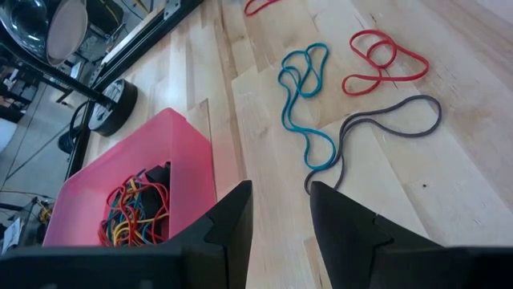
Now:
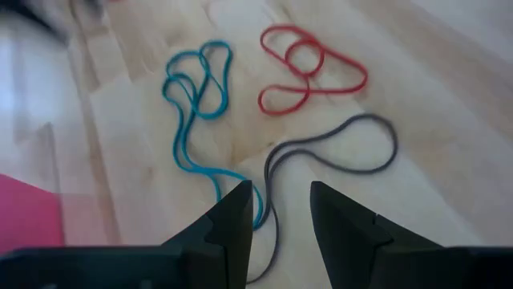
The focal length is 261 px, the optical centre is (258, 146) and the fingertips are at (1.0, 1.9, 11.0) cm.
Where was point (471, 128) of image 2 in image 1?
[508, 106]
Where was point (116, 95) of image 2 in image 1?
[248, 81]
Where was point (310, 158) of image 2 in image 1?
[373, 125]
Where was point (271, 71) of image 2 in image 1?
[354, 65]
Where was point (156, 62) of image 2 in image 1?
[275, 58]
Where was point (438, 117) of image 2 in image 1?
[481, 98]
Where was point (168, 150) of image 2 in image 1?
[278, 116]
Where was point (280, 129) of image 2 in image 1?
[355, 105]
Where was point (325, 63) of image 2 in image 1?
[397, 58]
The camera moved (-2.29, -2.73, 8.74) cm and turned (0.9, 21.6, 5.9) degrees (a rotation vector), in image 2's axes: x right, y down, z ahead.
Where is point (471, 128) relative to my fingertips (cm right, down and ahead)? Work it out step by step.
Same point in image 1: (508, 106)
Lens distortion: small
With the camera's turn undone = (508, 106) rotated by (-0.9, -21.6, -5.9) degrees = (360, 103)
Disparity in x = 360 - 471 = -111 px
Pixels from centre = 360 - 258 = 102 px
Depth = (focal length · move right - pixels from centre · move ahead) / disparity = (261 · (-2.29) - 102 · 8.74) / (-111) = (-597.69 - 891.48) / (-111) = -1489.17 / (-111) = 13.4 cm
Right of the camera ≈ 11.1 cm
Down from the camera ≈ -1.0 cm
From the fingertips = (right, down, depth) - fingertips = (11.1, -1.0, 13.4) - (1.0, 1.9, 11.0) = (10.1, -2.9, 2.4) cm
Between the fingers? no
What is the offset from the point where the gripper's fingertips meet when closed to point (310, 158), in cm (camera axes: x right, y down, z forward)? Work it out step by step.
Same point in image 1: (373, 125)
Lens distortion: small
With the camera's turn undone = (373, 125) rotated by (-0.9, -21.6, -5.9) degrees = (266, 125)
Disparity in x = 266 - 310 = -44 px
Pixels from centre = 266 - 258 = 8 px
Depth = (focal length · move right - pixels from centre · move ahead) / disparity = (261 · (-2.29) - 8 · 8.74) / (-44) = (-597.69 - 69.92) / (-44) = -667.61 / (-44) = 15.2 cm
Right of the camera = (x - centre x) · depth / focal length = (310 - 258) · 15.2 / 261 = 3.0 cm
Down from the camera = (y - centre y) · depth / focal length = (158 - 146) · 15.2 / 261 = 0.7 cm
From the fingertips = (right, down, depth) - fingertips = (3.0, 0.7, 15.2) - (1.0, 1.9, 11.0) = (2.0, -1.2, 4.2) cm
Between the fingers? no
